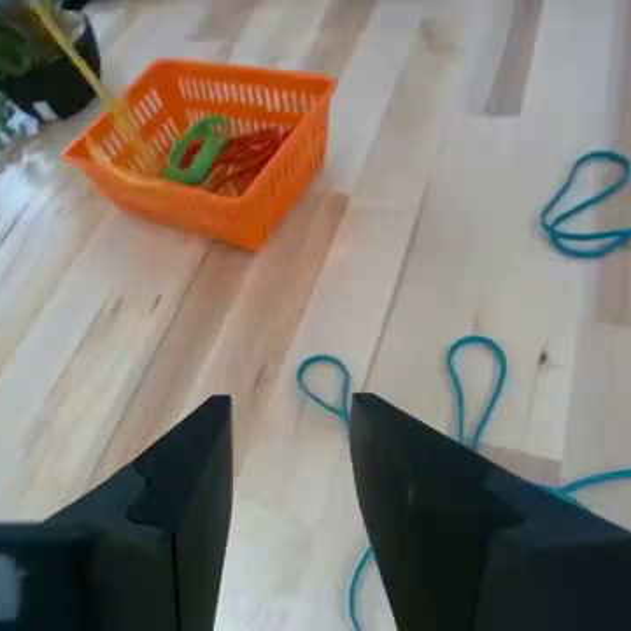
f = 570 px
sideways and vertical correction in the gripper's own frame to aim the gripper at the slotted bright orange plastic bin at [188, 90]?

0.052m left / 0.073m up

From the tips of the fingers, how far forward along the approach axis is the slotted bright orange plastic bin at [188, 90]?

Around 0.355m

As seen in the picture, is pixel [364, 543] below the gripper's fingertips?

Yes

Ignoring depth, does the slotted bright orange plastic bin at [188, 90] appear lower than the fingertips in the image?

No

